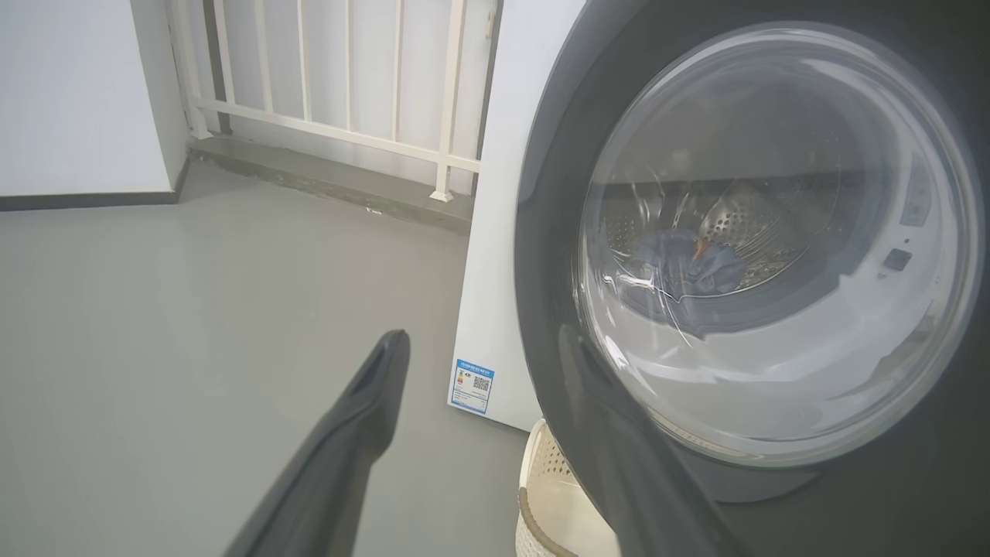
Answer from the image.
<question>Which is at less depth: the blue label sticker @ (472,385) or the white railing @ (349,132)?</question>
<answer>blue label sticker</answer>
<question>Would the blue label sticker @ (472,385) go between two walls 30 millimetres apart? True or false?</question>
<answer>False.</answer>
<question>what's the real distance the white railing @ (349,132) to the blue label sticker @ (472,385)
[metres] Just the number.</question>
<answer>0.996</answer>
